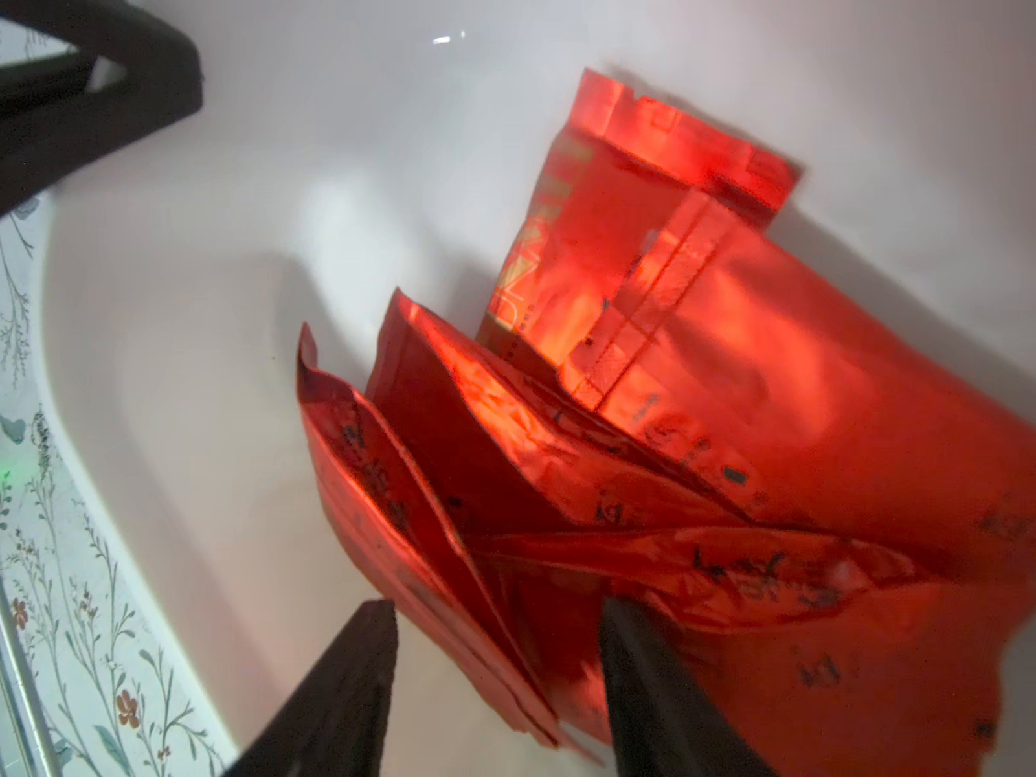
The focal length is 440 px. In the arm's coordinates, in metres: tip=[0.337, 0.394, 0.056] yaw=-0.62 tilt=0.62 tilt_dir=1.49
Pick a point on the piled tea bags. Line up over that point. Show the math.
Piled tea bags: pixel (755, 403)
Going straight down, the gripper lands at: (544, 567)
Error right in the image ≈ 0.053 m
Error up in the image ≈ 0.046 m
Image right, in the arm's axes = (cos(yaw), sin(yaw)) = (cos(-0.62), sin(-0.62)) = (0.814, -0.581)
Image up, in the arm's axes = (-sin(yaw), cos(yaw)) = (0.581, 0.814)
Move = error right * image right + error up * image up = 0.053 * (0.814, -0.581) + 0.046 * (0.581, 0.814) = (0.070, 0.007) m
New position = tip + move = (0.337, 0.394) + (0.070, 0.007) = (0.407, 0.401) m
Length of the move = sqrt(0.070^2 + 0.007^2) = 0.070 m
Already lined up (within 0.02 m)? 0.070 >= 0.02, so no
